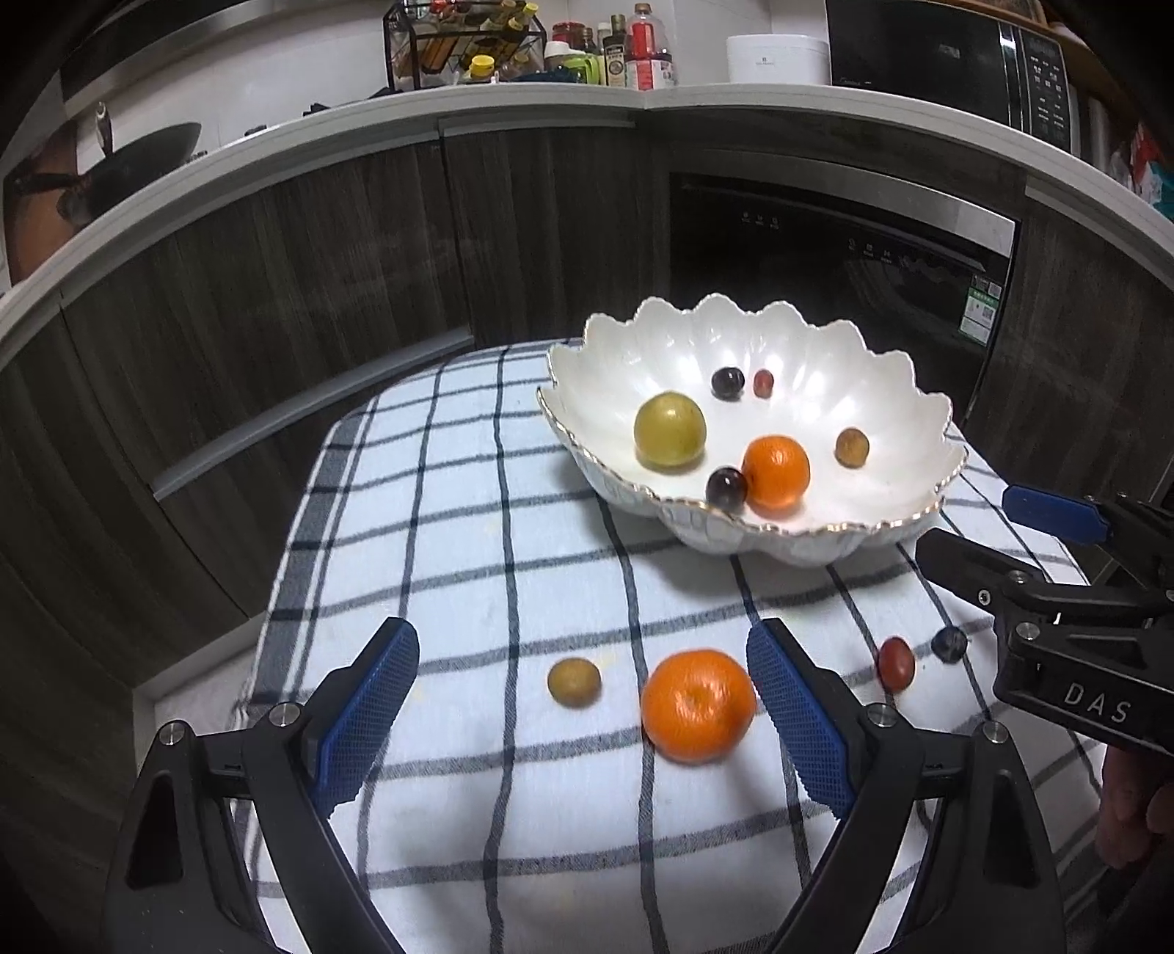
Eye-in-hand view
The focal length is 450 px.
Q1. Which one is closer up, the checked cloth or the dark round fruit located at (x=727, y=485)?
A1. checked cloth

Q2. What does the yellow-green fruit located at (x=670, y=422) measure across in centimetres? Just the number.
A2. 4.6

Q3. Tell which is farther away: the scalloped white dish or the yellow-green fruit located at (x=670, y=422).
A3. scalloped white dish

